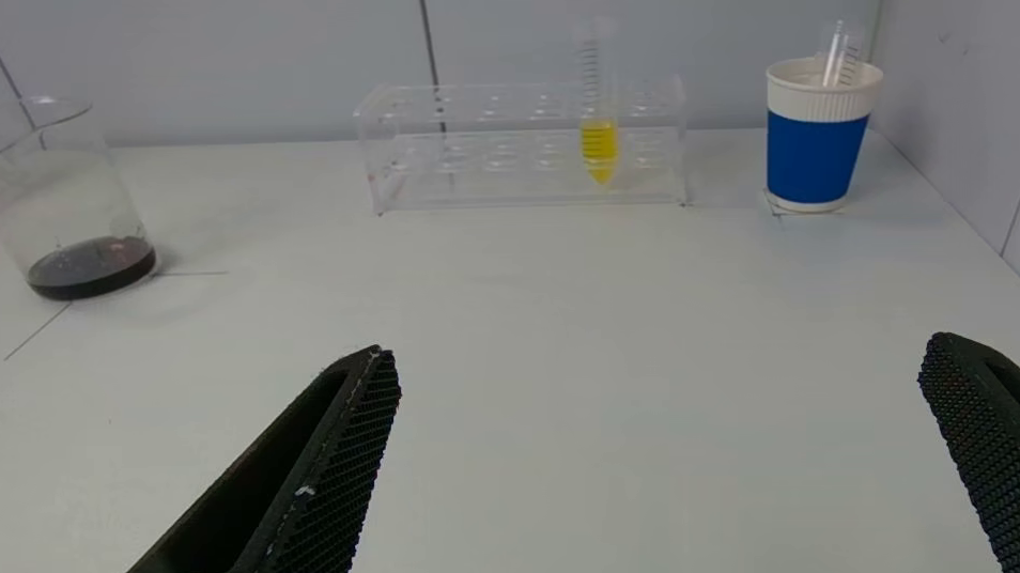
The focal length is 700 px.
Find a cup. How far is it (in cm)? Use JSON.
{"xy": [817, 115], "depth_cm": 45.3}
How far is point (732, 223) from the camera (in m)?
0.490
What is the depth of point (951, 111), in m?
0.501
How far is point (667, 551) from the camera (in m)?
0.264
